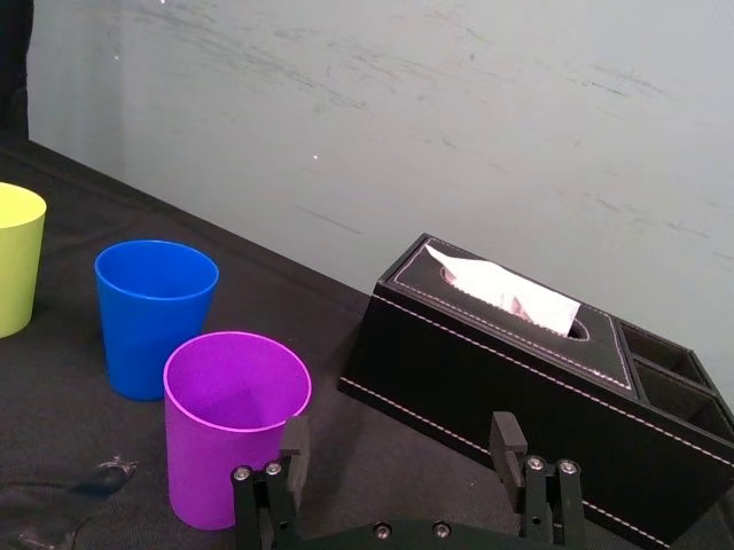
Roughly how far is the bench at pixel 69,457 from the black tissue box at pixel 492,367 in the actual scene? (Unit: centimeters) 23.8
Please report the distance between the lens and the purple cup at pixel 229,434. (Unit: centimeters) 17.3
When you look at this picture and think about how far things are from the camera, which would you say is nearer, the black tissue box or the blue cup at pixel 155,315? blue cup
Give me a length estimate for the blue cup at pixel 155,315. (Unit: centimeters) 9.6
